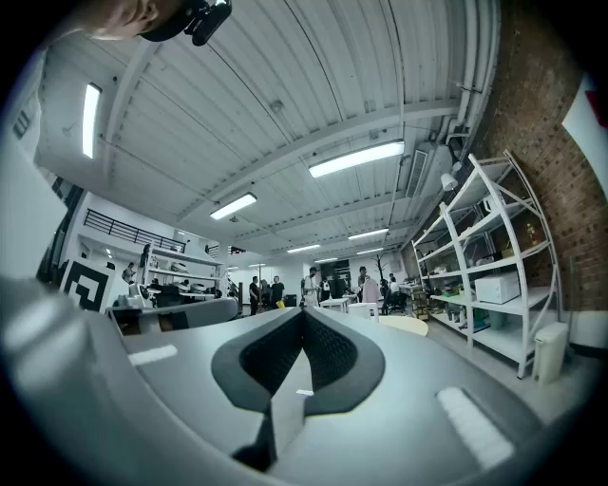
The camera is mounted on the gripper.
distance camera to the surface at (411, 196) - 2.56 m.
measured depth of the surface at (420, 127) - 1.40 m.
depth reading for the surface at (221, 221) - 3.72 m.
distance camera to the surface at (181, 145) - 1.48 m.
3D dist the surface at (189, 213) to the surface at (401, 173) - 4.57 m.
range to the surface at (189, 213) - 2.76 m.
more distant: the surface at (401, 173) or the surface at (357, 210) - The surface at (357, 210).
